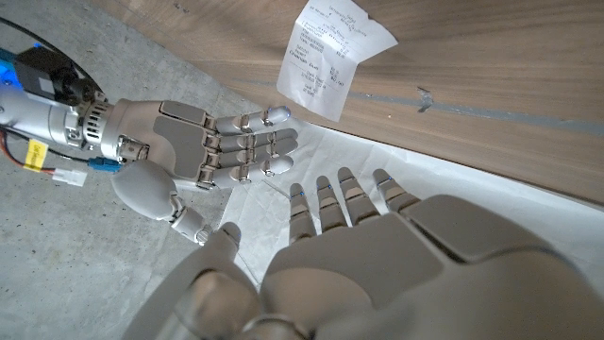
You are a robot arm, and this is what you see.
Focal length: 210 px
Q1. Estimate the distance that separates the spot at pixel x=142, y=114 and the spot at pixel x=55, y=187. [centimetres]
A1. Approximately 67.3 centimetres.

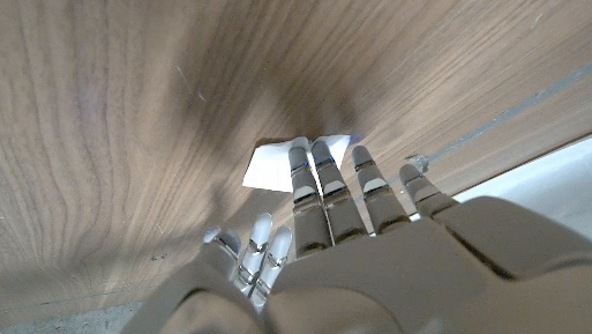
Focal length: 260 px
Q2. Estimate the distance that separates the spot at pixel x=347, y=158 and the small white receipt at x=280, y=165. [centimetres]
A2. Approximately 5.9 centimetres.

